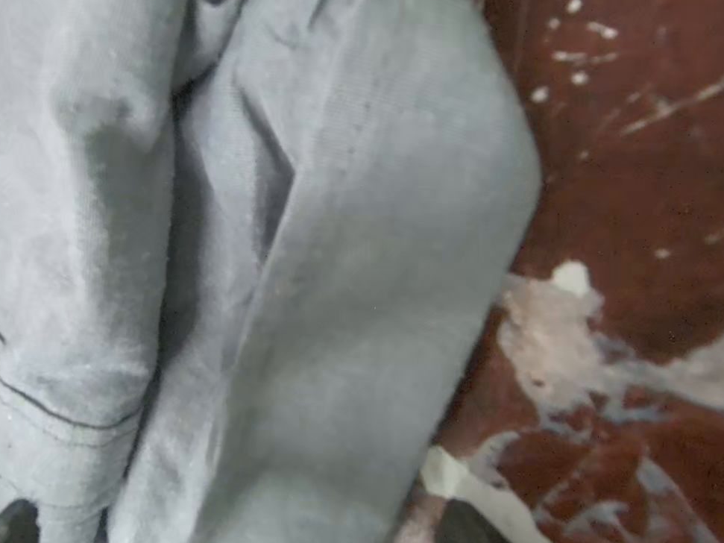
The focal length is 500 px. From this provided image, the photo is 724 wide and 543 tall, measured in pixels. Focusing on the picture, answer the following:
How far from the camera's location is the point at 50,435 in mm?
109

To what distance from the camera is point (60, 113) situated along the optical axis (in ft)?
0.25

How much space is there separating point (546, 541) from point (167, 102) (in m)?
0.10

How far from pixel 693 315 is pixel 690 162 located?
0.068ft

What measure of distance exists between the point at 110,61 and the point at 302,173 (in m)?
0.04

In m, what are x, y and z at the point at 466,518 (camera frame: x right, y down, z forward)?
(0.016, 0.038, 0.095)

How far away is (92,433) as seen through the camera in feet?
0.36

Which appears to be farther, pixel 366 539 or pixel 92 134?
pixel 366 539

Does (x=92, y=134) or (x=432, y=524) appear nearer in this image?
(x=92, y=134)

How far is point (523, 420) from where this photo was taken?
9.9 centimetres

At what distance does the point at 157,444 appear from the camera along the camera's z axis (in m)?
0.12

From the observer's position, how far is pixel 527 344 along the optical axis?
0.10 meters

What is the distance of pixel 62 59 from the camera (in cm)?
7.6

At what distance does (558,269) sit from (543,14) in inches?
1.55

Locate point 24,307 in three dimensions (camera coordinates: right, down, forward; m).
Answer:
(-0.082, 0.009, 0.109)

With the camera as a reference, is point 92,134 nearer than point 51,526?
Yes

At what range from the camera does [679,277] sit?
0.291 feet

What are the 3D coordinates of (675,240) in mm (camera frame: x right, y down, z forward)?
(44, -5, 88)

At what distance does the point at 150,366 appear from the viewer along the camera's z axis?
109 millimetres

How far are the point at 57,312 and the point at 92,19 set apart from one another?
0.06m

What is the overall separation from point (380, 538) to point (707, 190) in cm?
7.9
